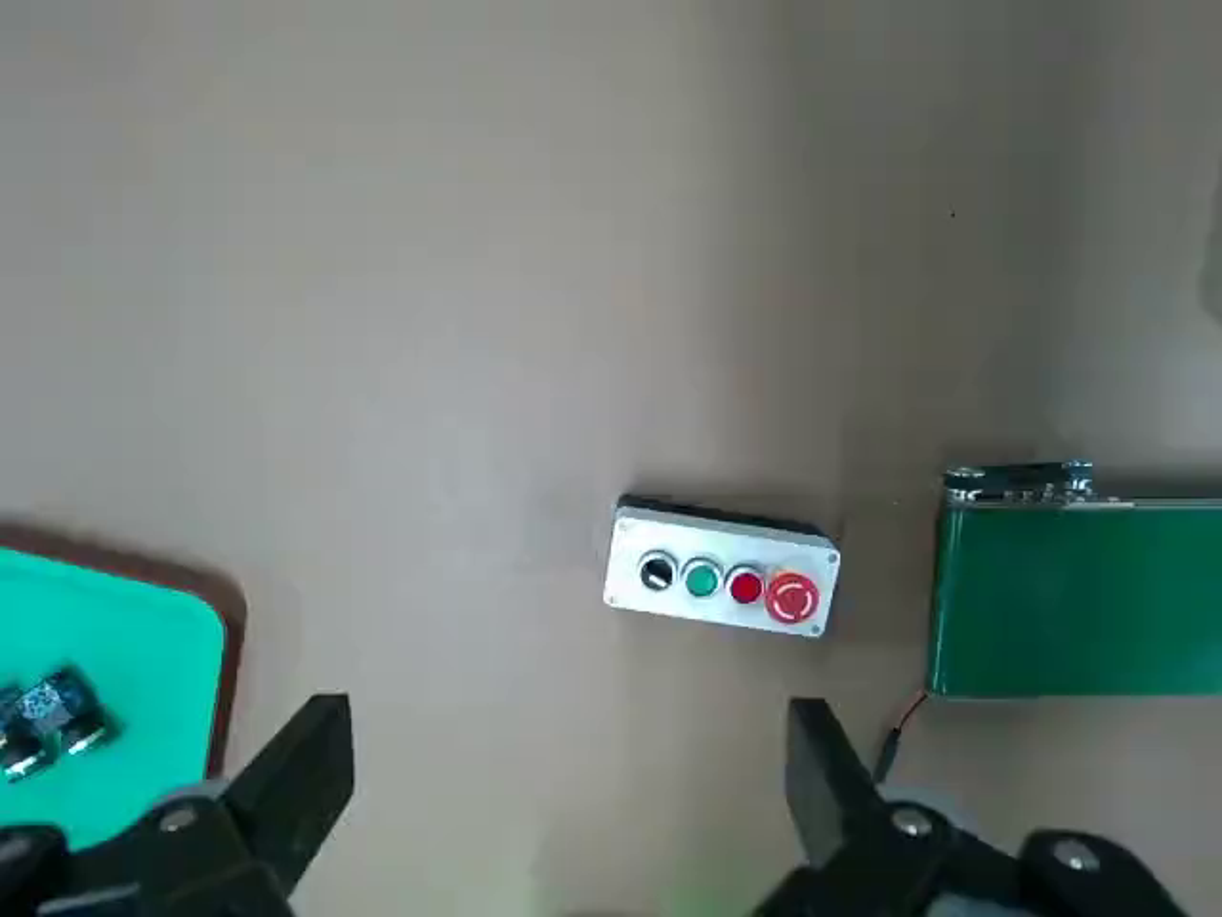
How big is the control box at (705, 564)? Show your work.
Physical span ≈ 17.0 cm
Edges: (609, 550), (834, 584)
Apparent span = √((834 - 609)² + (584 - 550)²) = 228 px
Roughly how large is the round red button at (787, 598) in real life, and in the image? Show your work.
Physical span ≈ 3.7 cm
Edges: (766, 598), (818, 598)
Apparent span = 818 - 766 = 52 px
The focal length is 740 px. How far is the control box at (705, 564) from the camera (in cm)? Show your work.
Depth = focal length · physical span / apparent span = 740 · 17.0 / 228 = 55.2 cm
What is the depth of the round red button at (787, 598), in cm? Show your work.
Depth = focal length · physical span / apparent span = 740 · 3.7 / 52 = 52.7 cm
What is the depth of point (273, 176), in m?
0.563
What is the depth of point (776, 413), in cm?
59.6
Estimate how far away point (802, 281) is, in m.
0.574
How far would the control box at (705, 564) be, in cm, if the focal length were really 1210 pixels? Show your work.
Depth = focal length · physical span / apparent span = 1210 · 17.0 / 228 = 90.2 cm
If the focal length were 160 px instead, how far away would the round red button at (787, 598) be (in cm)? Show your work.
Depth = focal length · physical span / apparent span = 160 · 3.7 / 52 = 11.4 cm
